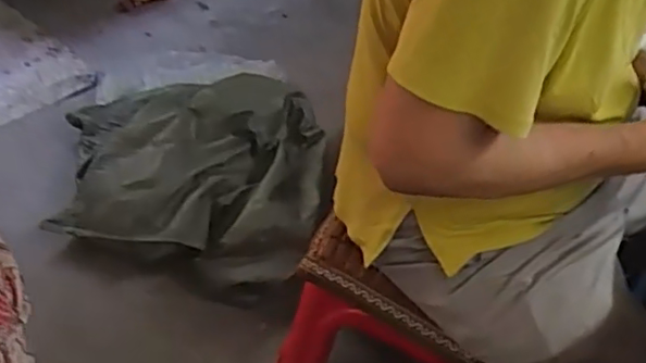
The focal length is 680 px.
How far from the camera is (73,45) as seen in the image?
71.55 inches

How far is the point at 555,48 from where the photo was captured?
500mm

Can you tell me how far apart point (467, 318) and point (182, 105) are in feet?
3.164

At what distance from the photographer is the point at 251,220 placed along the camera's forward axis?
1.373m

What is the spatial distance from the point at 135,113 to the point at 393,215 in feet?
3.196

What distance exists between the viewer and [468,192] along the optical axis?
565mm

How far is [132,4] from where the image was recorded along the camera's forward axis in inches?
74.33

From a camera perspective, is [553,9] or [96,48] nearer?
[553,9]

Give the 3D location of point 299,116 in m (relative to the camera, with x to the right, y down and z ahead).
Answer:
(-0.054, -0.148, 1.565)

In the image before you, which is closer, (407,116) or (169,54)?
(407,116)

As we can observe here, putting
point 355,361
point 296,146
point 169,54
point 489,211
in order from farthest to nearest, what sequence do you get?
1. point 169,54
2. point 296,146
3. point 355,361
4. point 489,211

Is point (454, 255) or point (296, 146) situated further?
point (296, 146)

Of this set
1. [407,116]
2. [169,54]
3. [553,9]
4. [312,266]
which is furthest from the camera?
[169,54]

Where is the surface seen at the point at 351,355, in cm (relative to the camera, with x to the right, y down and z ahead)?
(5.3, 32.1, 125.4)

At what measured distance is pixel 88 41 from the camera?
1826mm

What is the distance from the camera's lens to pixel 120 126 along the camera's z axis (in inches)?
59.93

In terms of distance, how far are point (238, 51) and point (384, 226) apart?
51.37 inches

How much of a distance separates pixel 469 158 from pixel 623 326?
0.244 m

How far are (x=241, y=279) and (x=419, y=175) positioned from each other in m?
0.835

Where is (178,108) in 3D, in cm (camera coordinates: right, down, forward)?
(-31.1, -15.8, 147.0)

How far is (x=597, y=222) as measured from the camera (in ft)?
2.441

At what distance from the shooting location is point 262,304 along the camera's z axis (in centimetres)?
134.5

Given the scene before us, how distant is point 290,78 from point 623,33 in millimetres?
1159
